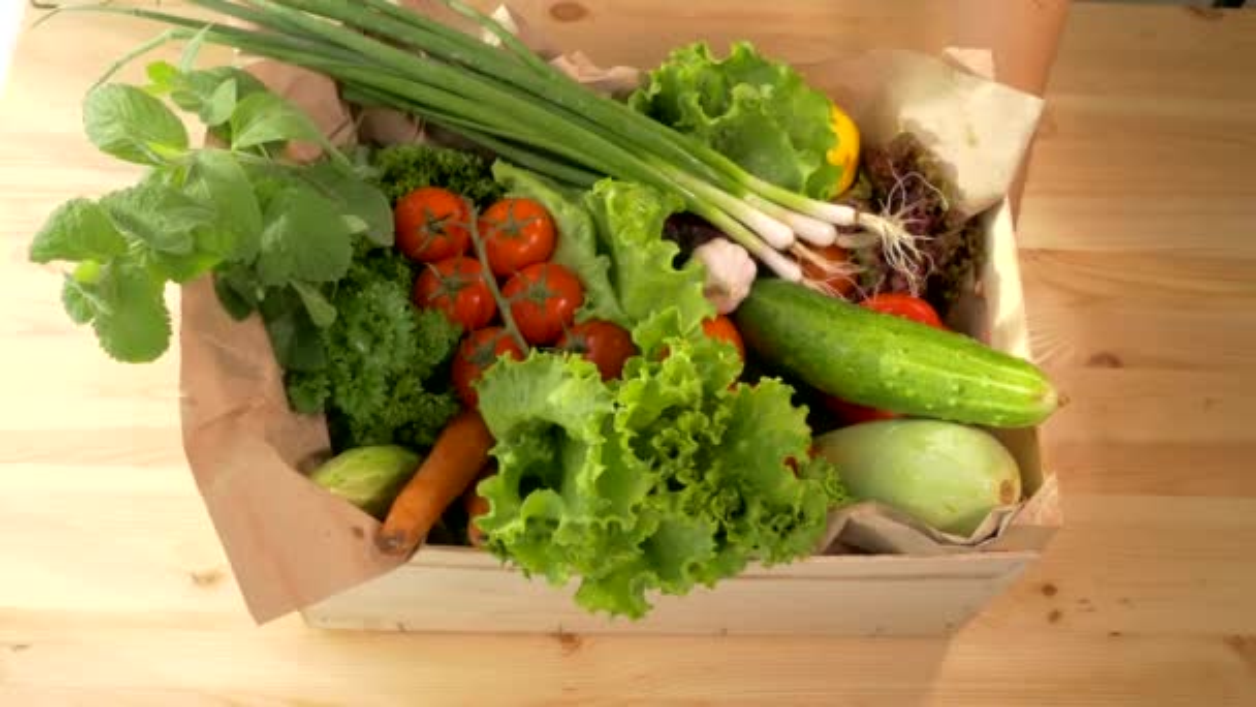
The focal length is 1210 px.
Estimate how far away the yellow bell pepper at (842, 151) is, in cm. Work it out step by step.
Edge pixels: (844, 109), (836, 197)
True size ≈ 7.6 cm
Size in the image = sqrt((844 - 836)^2 + (197 - 109)^2) = 88 px
Depth = focal length * true size / size in the image = 1210 * 7.6 / 88 = 104.5 cm
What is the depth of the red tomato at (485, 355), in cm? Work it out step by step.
Edge pixels: (512, 335), (455, 393)
True size ≈ 6.0 cm
Size in the image = sqrt((512 - 455)^2 + (393 - 335)^2) = 81 px
Depth = focal length * true size / size in the image = 1210 * 6.0 / 81 = 89.6 cm
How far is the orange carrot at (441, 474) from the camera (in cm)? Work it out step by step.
Edge pixels: (483, 420), (388, 553)
True size ≈ 11.5 cm
Size in the image = sqrt((483 - 388)^2 + (553 - 420)^2) = 163 px
Depth = focal length * true size / size in the image = 1210 * 11.5 / 163 = 85.4 cm
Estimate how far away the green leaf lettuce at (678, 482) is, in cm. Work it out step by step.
Edge pixels: (476, 489), (839, 489)
True size ≈ 23.2 cm
Size in the image = 839 - 476 = 363 px
Depth = focal length * true size / size in the image = 1210 * 23.2 / 363 = 77.3 cm
